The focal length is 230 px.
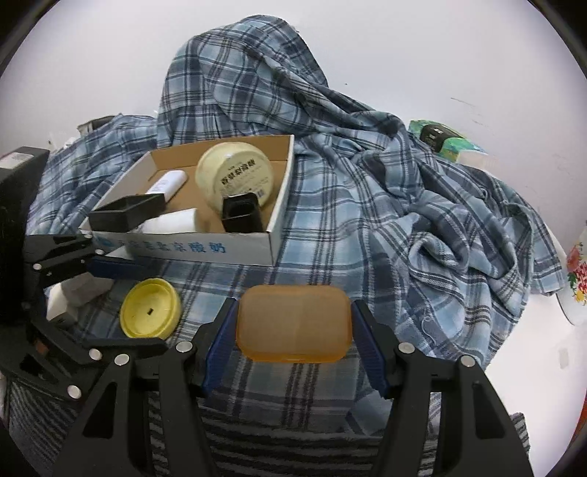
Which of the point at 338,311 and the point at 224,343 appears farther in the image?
the point at 338,311

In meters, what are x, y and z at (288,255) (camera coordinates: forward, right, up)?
(0.193, -0.003, -0.009)

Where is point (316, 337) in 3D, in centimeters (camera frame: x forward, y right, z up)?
(10.3, 1.2, -4.5)

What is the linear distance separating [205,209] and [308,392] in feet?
0.691

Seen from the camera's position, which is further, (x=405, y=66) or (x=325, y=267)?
(x=405, y=66)

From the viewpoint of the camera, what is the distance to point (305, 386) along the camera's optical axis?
0.388ft

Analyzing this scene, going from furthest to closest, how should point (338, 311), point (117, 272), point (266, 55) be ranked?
point (266, 55) → point (117, 272) → point (338, 311)

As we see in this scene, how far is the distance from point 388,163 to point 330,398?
22.5 cm

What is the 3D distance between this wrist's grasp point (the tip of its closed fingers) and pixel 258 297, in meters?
0.025

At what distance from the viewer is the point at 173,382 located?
0.056 meters

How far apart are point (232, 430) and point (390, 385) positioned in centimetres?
8.7

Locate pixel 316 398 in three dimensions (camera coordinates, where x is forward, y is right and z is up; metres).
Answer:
(0.112, 0.014, -0.092)

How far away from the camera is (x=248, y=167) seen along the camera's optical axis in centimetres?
19.1

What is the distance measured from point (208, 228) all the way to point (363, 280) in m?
0.156

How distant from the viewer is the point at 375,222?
0.703ft

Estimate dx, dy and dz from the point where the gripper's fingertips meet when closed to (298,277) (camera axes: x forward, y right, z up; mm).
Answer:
(47, 3, 11)

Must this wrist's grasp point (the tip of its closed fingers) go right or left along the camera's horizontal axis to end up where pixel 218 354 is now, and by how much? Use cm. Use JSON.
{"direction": "left", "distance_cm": 3.1}

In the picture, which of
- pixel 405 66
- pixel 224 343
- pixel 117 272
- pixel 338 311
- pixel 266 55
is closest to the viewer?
pixel 224 343

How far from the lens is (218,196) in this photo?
186 mm

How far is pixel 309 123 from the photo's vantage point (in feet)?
1.021

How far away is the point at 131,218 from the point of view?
0.548 ft

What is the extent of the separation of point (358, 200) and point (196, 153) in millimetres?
242

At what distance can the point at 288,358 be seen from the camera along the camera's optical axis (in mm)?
101

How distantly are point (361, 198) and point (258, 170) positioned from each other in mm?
112

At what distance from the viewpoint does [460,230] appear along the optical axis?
0.149 meters

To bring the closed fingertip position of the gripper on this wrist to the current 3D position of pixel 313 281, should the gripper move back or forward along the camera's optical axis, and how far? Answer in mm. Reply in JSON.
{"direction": "forward", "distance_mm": 44}

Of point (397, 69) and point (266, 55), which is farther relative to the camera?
point (397, 69)
